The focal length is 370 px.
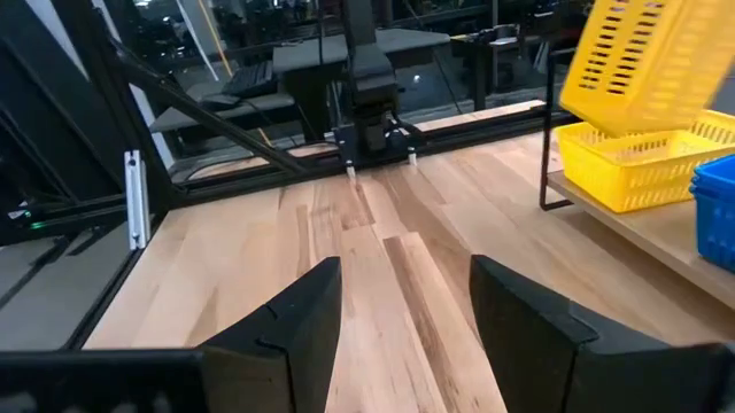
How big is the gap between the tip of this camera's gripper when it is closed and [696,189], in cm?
27.2

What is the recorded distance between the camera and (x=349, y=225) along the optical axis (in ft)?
1.603

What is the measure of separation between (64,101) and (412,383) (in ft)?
9.314

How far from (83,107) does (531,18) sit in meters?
2.781

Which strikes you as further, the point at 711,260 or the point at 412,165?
the point at 412,165

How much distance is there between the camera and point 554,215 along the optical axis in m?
0.441

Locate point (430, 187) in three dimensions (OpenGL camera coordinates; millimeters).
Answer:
(82, 30, -551)

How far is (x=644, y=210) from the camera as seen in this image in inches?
14.02

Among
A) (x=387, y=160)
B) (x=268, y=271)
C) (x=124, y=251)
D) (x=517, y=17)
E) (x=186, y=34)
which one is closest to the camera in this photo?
(x=268, y=271)

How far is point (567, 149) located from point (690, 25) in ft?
0.471

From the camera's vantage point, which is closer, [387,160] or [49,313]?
[49,313]

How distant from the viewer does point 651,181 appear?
0.343 metres

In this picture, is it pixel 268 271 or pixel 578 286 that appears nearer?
pixel 578 286

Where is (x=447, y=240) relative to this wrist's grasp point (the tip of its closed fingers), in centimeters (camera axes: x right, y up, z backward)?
(7.3, -1.9, -32.0)

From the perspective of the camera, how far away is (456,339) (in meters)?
0.307

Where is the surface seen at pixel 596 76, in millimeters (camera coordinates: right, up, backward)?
(214, 127, -356)

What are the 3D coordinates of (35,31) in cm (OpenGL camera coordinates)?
(-197.1, 102.5, -214.4)

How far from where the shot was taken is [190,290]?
41.7 cm

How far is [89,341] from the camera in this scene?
0.367 metres

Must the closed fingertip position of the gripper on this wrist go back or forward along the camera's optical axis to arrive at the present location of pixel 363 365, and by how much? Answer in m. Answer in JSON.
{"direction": "forward", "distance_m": 0.188}

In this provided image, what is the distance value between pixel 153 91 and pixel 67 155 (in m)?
2.252

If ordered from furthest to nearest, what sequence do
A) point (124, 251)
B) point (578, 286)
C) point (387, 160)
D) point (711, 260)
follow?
point (387, 160) > point (124, 251) > point (578, 286) > point (711, 260)

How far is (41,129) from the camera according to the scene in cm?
208.5

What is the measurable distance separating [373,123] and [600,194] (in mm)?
354

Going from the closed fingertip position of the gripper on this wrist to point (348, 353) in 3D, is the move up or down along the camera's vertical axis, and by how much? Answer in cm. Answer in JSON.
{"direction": "down", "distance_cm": 10.3}

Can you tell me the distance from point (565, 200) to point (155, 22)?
12.439 ft

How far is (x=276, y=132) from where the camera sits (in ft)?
3.254
